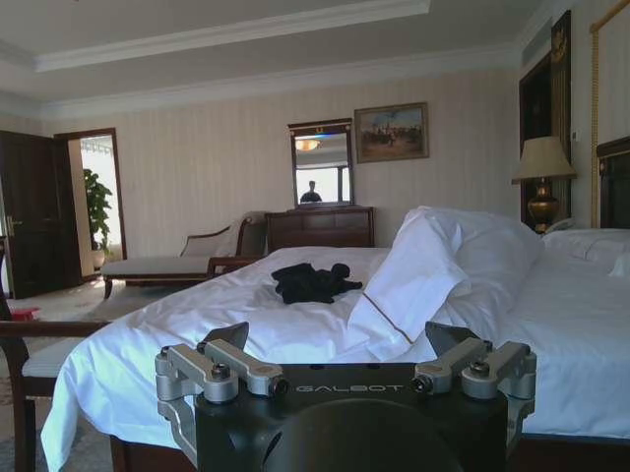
The point at (570, 149) has a depth from the camera of 10 feet.
The range from the camera to the point at (370, 82) is 14 feet.
Judging by eye, the point at (262, 182) is 15 feet from the camera.
The extra depth of the point at (330, 149) over the point at (591, 25) is 6 feet.
The point at (445, 41) has a depth from the camera of 13 feet.
